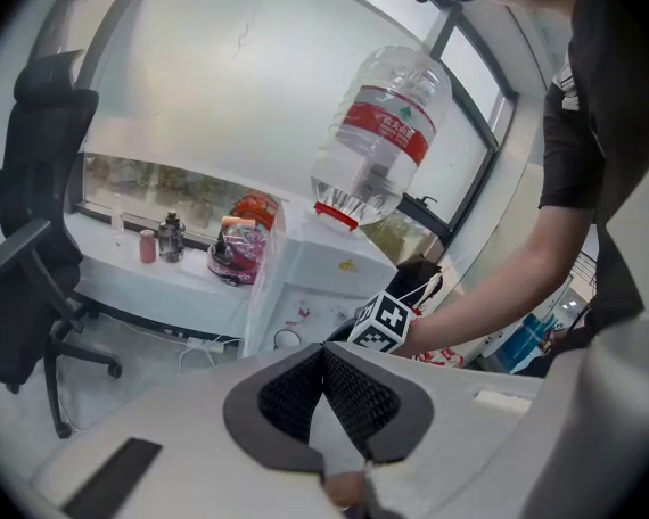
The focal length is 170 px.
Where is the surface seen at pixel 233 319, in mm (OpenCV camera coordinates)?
(-425, 284, 736)

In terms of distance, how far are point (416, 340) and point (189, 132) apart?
3.712ft

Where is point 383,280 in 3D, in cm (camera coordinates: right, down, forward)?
(15.1, 5.5, 42.9)

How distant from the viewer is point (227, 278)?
692 millimetres

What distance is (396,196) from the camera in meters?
0.37

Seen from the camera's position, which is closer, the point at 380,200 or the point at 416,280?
the point at 380,200

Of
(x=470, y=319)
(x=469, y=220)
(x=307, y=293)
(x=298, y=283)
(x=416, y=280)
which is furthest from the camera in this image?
(x=469, y=220)

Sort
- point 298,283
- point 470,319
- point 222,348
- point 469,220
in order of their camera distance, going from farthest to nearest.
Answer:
point 469,220 > point 222,348 > point 298,283 > point 470,319

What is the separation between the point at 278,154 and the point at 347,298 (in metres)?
0.74

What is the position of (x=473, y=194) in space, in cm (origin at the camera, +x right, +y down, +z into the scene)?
(116.3, -50.4, 104.8)

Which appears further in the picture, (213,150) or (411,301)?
(411,301)

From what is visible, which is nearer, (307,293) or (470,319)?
(470,319)

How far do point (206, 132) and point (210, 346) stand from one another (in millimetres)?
1063

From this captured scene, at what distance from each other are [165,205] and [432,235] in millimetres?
1904

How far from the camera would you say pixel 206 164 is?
679mm

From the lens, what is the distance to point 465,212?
3.691 feet

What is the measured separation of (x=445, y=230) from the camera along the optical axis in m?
1.21

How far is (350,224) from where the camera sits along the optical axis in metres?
0.38

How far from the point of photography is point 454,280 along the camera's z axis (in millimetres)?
1138

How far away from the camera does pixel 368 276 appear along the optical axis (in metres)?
0.40

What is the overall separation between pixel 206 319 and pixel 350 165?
85.6 centimetres

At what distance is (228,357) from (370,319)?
0.89 metres

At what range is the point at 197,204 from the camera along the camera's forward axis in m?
0.80
